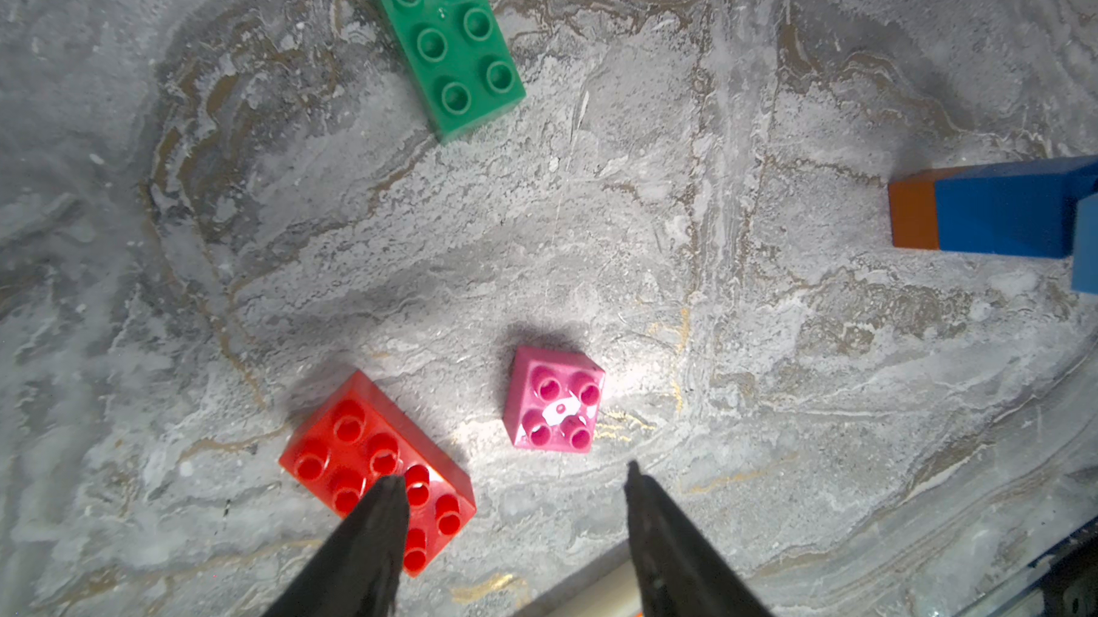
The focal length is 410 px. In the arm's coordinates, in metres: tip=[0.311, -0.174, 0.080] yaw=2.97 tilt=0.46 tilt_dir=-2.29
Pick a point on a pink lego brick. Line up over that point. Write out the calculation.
Pink lego brick: at (556, 381)
Spot straight below the gripper: (474, 387)
Error right in the image ≈ 0.027 m
Error up in the image ≈ 0.008 m
Image right, in the arm's axes = (cos(yaw), sin(yaw)) = (cos(2.97), sin(2.97)) = (-0.985, 0.171)
Image up, in the arm's axes = (-sin(yaw), cos(yaw)) = (-0.171, -0.985)
Move = error right · image right + error up · image up = 0.027 · (-0.985, 0.171) + 0.008 · (-0.171, -0.985) = (-0.028, -0.003) m
New position = tip + move = (0.311, -0.174) + (-0.028, -0.003) = (0.283, -0.177) m
Distance to move = √((-0.028)² + (-0.003)²) = 0.028 m
Lined up to begin with (within 0.02 m)? 0.028 ≥ 0.02, so no
